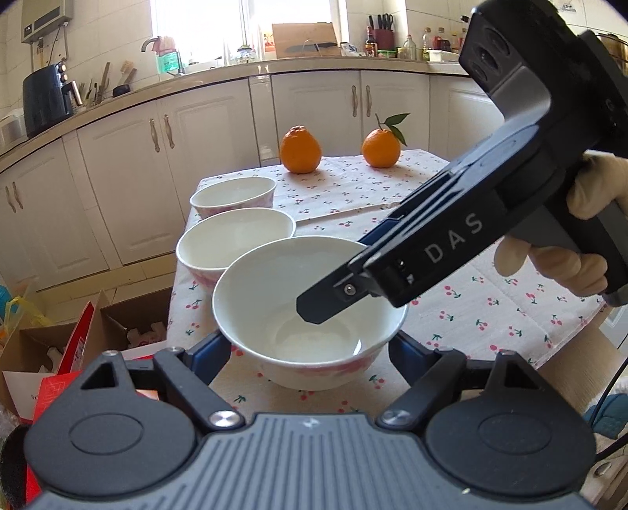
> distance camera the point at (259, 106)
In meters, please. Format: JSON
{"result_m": 1.033}
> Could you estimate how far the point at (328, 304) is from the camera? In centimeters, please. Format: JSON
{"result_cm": 12.8}
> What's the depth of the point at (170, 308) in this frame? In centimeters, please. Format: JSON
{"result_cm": 26.8}
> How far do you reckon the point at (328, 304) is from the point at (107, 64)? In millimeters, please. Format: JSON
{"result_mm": 1772}
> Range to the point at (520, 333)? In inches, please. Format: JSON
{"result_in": 7.7}
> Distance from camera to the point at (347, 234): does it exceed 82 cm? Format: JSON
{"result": false}
